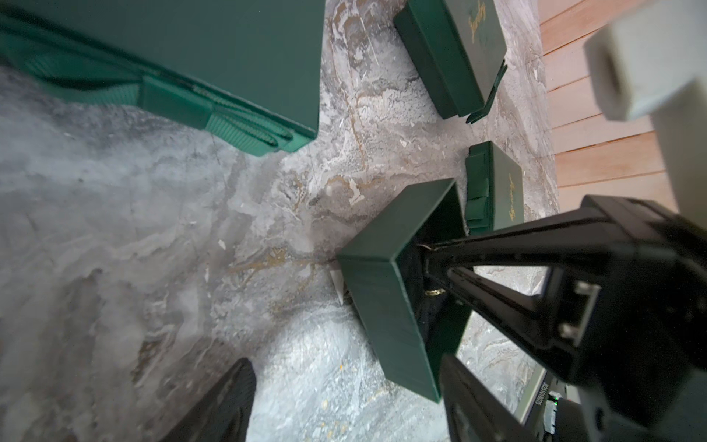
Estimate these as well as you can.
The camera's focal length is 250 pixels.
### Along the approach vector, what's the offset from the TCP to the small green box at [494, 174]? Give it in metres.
Around 0.16 metres forward.

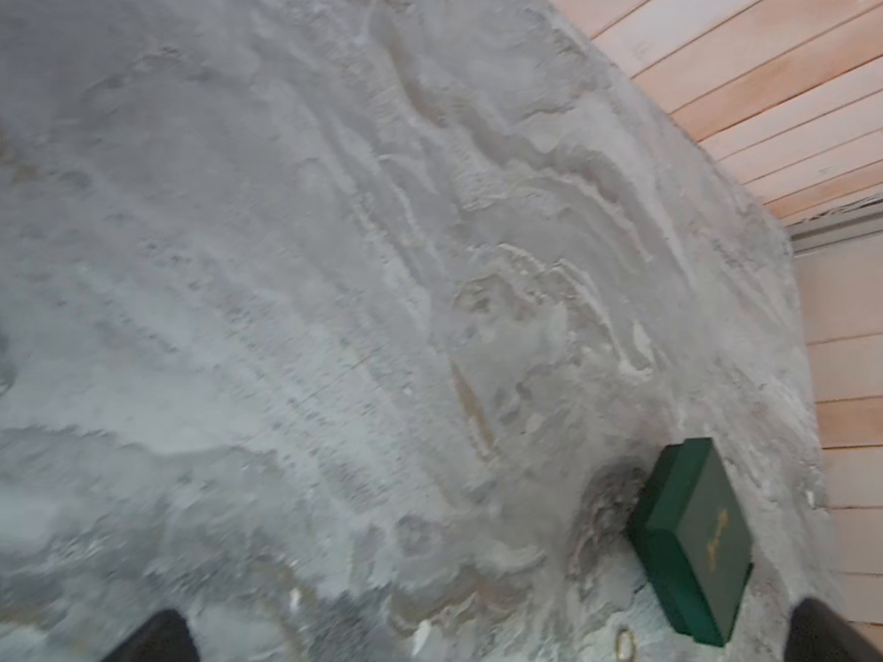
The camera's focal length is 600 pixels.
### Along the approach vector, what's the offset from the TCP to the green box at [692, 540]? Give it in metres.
Around 0.19 metres forward.

